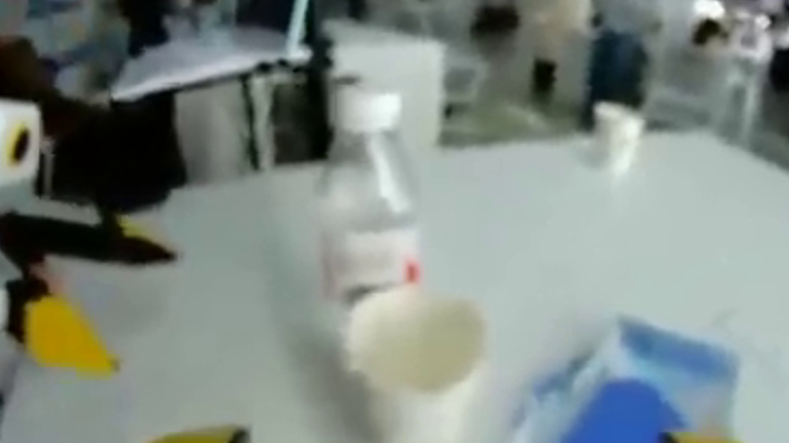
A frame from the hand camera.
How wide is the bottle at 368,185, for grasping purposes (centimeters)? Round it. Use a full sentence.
For the bottle at 368,185, the width is 5 cm.

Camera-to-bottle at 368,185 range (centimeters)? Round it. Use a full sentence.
From the viewpoint of this photo, the bottle at 368,185 is 22 cm away.

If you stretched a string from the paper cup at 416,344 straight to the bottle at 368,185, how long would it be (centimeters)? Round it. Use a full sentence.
The actual distance between the paper cup at 416,344 and the bottle at 368,185 is close to 9 cm.

